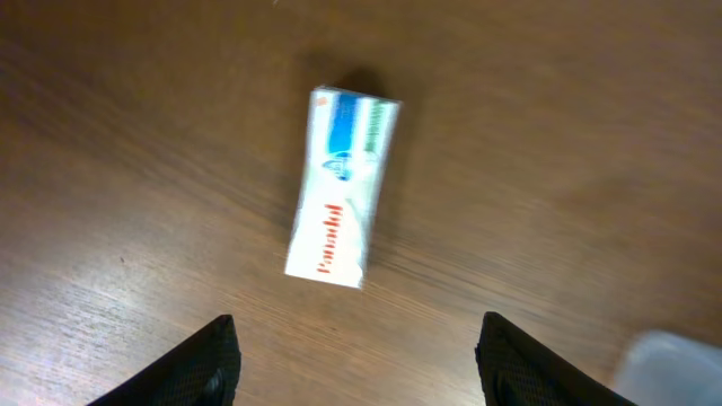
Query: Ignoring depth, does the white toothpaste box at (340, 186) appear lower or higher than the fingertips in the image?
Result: higher
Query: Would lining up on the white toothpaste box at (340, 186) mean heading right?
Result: no
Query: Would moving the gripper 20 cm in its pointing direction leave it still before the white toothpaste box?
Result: no
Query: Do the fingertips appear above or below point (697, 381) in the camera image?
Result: above
